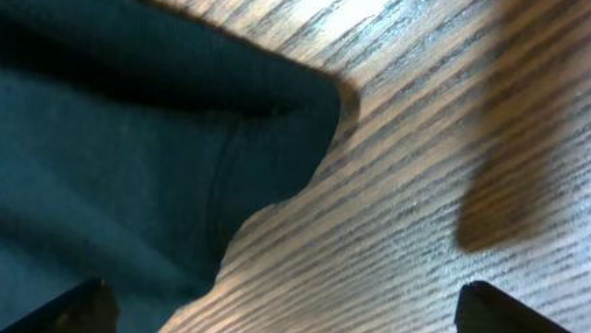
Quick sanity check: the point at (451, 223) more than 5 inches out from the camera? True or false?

False

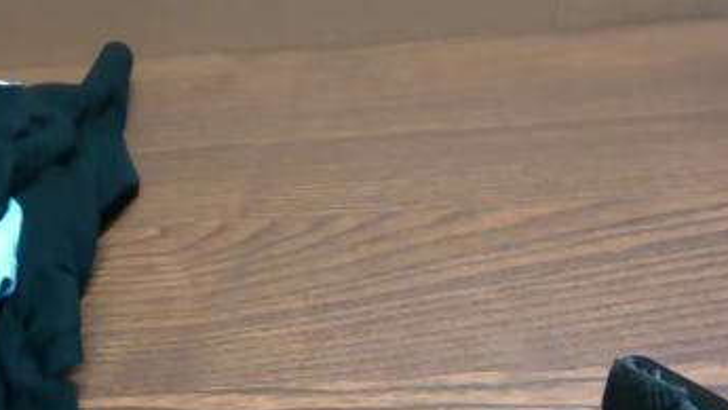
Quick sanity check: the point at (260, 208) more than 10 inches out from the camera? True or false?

True

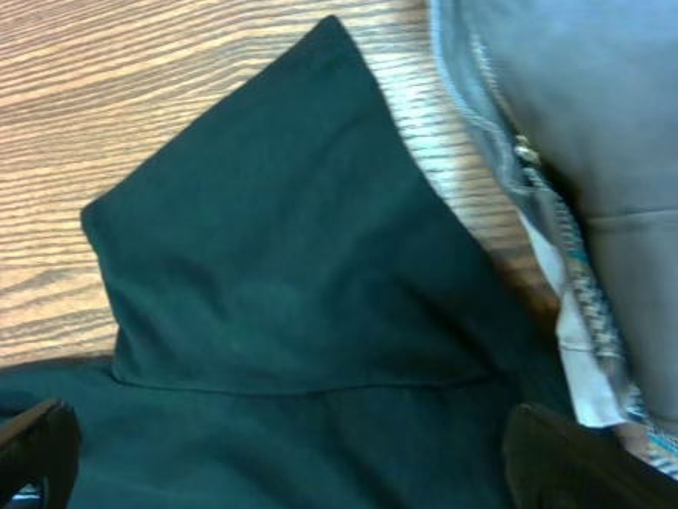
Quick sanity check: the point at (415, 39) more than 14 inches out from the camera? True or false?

False

